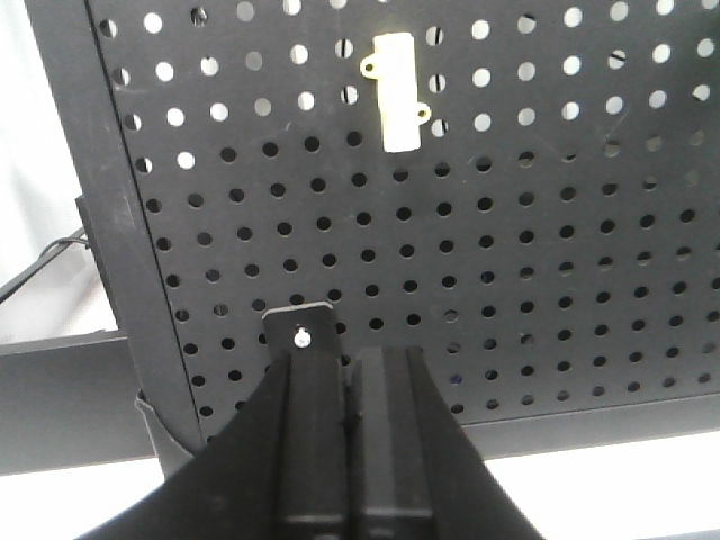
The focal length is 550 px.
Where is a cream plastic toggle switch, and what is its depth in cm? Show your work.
Pixel: (396, 91)
Opposite edges: (382, 35), (409, 151)
Size in the image = sqrt((409 - 382)^2 + (151 - 35)^2) = 119 px
Physical size ≈ 3.9 cm
Distance from the camera = focal length * physical size / size in the image = 550 * 3.9 / 119 = 18.0 cm
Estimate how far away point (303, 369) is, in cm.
10.2
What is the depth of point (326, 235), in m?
0.21
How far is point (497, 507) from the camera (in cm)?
6.7
